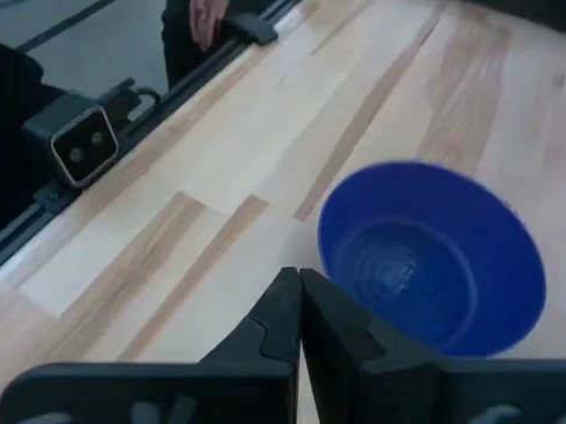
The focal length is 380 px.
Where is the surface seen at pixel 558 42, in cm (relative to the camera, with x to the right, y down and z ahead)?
(28.6, -17.6, 41.3)

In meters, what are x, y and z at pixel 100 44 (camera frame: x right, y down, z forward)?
(-0.849, -0.782, 1.724)

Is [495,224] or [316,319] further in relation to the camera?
[495,224]

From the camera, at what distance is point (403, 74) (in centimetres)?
36.1

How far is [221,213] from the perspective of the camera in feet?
0.84

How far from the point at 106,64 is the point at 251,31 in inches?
61.27

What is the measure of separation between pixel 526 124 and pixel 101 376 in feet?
1.27

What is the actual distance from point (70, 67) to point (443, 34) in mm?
1690

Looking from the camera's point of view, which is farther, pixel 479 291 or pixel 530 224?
pixel 530 224

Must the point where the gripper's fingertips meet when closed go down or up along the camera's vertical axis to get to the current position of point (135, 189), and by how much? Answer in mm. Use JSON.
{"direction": "up", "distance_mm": 35}

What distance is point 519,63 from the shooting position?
1.268 feet

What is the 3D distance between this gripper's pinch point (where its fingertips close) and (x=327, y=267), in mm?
102

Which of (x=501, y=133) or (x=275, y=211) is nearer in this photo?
(x=275, y=211)

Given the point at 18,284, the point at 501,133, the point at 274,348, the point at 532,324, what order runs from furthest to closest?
the point at 501,133 > the point at 18,284 > the point at 532,324 > the point at 274,348

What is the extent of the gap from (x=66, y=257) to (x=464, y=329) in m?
0.24

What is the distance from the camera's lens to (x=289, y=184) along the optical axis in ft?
0.91

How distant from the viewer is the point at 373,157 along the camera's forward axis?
11.76 inches

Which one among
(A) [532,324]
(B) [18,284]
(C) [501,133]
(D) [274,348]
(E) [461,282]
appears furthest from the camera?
(C) [501,133]

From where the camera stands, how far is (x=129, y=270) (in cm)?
22.6

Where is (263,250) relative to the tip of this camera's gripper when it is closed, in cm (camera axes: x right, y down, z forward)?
(-1.7, 0.5, 13.4)

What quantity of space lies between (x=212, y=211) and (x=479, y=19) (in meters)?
0.38

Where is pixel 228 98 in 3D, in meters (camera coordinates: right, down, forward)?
(-0.047, -0.096, 0.322)

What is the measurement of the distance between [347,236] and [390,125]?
4.87 inches

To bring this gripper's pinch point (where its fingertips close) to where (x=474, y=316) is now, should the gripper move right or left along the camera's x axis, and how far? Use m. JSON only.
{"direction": "right", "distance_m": 0.106}

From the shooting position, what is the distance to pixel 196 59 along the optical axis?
36.5 cm

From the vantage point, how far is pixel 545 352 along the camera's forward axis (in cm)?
22.4

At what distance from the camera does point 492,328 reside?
209 millimetres
